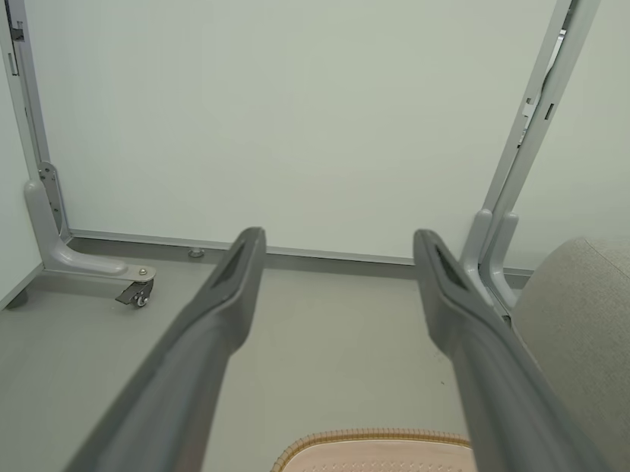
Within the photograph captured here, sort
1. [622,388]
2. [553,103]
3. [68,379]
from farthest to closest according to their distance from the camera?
[553,103], [68,379], [622,388]

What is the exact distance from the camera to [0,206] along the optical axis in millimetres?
604

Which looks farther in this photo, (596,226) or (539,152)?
(596,226)

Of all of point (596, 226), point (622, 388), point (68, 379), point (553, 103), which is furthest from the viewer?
point (596, 226)

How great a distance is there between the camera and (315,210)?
2.780 ft

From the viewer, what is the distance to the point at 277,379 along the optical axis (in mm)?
684

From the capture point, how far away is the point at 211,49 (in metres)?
0.664

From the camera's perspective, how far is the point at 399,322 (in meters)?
0.843

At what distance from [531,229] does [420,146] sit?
0.375 m

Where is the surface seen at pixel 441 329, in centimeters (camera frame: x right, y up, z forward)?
(2.9, -2.2, 8.6)

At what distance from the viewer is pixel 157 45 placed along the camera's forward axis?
2.154ft

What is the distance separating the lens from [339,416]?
2.090 ft

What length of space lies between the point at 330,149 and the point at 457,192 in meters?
0.312

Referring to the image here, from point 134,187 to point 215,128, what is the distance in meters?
0.226

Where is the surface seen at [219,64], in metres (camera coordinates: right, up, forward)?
(-0.176, 0.318, 0.677)

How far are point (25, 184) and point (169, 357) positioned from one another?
76.1 cm

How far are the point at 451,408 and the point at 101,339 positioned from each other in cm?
65.5

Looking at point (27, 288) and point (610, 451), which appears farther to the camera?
point (27, 288)

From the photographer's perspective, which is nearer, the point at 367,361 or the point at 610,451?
the point at 610,451

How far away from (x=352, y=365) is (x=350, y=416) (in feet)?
0.357

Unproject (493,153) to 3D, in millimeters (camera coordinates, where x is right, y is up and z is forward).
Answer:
(392, 181, 793)

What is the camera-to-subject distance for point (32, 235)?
69.2 centimetres

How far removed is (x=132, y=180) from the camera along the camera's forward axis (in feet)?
2.594
